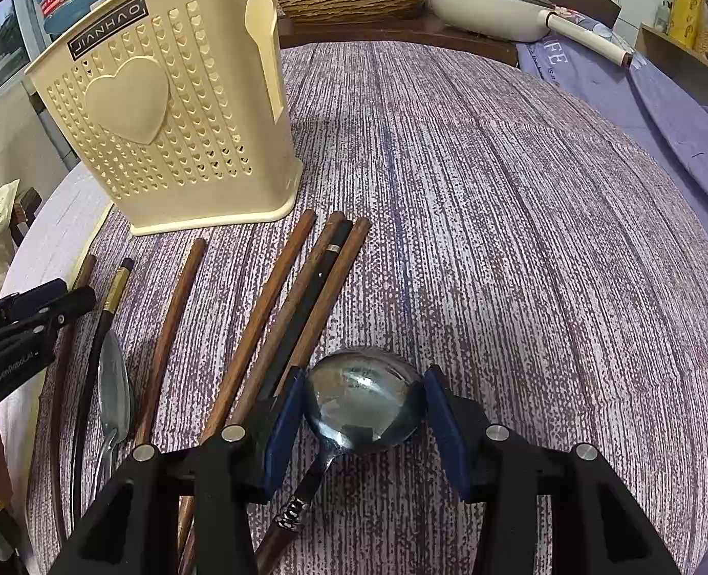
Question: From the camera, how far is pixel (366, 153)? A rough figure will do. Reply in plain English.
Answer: The depth of pixel (366, 153) is 8 inches.

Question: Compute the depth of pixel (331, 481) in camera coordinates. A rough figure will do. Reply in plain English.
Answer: The distance from the camera to pixel (331, 481) is 4 inches.

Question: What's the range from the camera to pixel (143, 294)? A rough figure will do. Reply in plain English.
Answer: Pixel (143, 294) has a depth from the camera of 6 inches.

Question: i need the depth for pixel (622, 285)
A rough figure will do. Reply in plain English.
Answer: The estimated depth of pixel (622, 285) from the camera is 5 inches.

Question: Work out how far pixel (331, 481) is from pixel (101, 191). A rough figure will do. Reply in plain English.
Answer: Between pixel (331, 481) and pixel (101, 191), the distance is 13 inches.

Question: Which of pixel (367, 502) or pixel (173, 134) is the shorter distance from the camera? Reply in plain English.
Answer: For pixel (367, 502) versus pixel (173, 134), closer to the camera is pixel (367, 502).

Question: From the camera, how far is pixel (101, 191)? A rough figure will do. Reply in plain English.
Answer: The distance from the camera to pixel (101, 191) is 9 inches.

